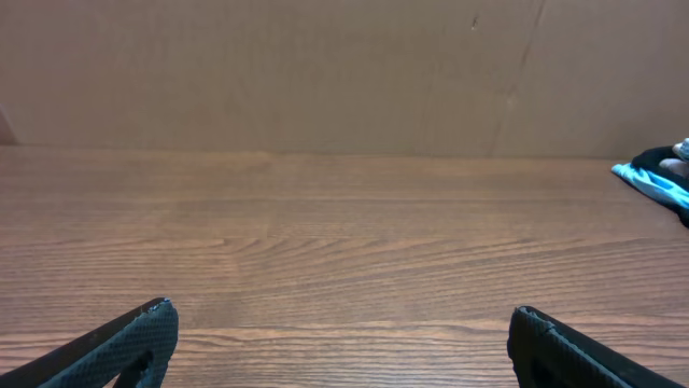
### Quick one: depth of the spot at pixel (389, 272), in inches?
about 14.3 in

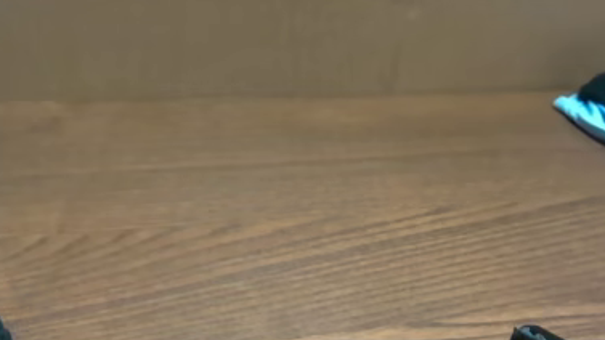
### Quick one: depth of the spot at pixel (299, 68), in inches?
about 24.8 in

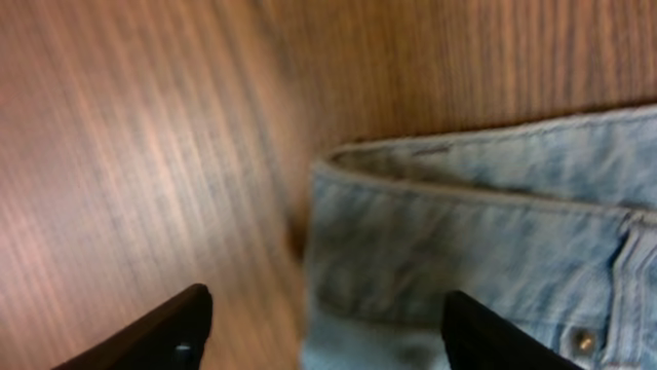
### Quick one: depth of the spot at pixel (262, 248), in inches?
about 4.8 in

